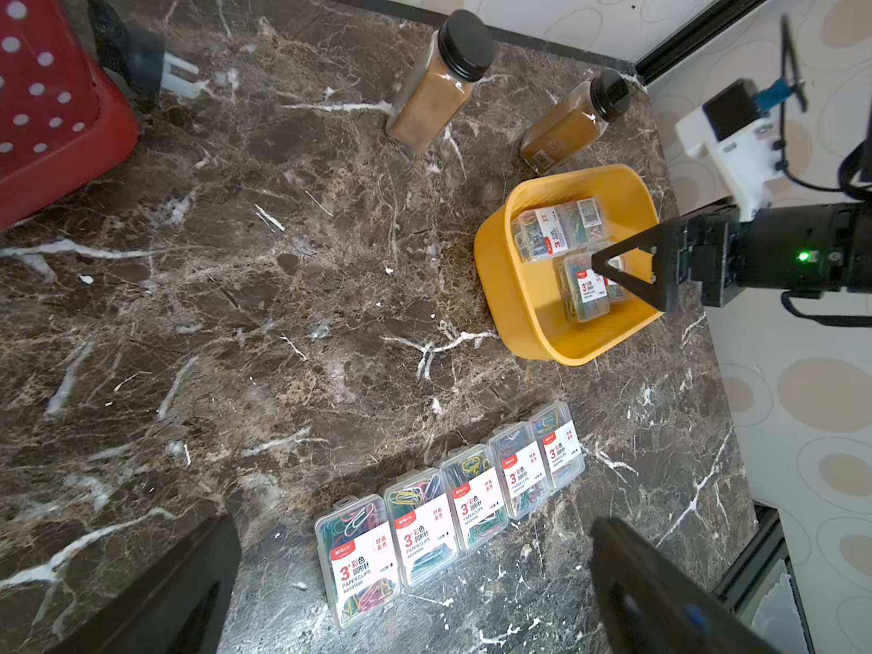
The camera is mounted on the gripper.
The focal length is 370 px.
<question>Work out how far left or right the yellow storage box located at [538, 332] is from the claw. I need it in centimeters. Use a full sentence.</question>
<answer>With respect to the gripper tips, the lateral displacement of the yellow storage box located at [538, 332] is 10.8 cm to the right.</answer>
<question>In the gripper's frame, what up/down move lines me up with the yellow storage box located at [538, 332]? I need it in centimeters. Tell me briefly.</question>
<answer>Go 5.7 cm down.</answer>
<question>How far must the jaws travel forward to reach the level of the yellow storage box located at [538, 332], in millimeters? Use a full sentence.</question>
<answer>The approach depth from the fingertips to the yellow storage box located at [538, 332] is about 214 mm.</answer>
